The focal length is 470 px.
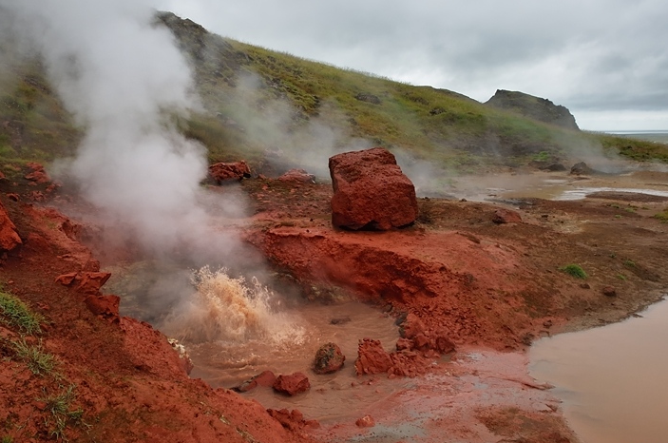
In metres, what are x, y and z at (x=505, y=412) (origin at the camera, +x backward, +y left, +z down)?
(-5.40, -1.96, 2.17)

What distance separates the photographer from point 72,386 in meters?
3.70

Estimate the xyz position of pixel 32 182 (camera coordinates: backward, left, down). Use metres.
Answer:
(-10.68, 6.95, -0.92)

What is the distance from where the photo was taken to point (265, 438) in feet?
14.1

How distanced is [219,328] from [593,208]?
14797mm

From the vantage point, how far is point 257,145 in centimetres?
2027

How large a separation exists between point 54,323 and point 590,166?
116ft

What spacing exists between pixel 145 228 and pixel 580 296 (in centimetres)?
845

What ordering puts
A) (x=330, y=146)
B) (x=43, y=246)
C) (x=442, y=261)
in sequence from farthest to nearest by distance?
(x=330, y=146) → (x=442, y=261) → (x=43, y=246)

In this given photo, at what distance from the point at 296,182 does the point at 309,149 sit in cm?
935

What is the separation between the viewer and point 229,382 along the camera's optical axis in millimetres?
6161

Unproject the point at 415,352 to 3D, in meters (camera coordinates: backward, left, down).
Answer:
(-6.70, -1.16, 1.86)

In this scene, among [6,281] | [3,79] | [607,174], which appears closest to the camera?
[6,281]

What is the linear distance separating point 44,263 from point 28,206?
6.97ft

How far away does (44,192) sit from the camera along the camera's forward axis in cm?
1028

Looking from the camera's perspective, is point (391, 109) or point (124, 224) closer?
point (124, 224)

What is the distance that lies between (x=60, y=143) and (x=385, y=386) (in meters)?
12.3

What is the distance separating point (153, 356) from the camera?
508 cm

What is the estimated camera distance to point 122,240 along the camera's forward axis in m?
9.03

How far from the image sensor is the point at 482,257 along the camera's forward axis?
9131mm

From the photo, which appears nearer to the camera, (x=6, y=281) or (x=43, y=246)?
(x=6, y=281)

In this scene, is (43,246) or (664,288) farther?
(664,288)

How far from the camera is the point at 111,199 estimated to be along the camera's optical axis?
9.99 metres
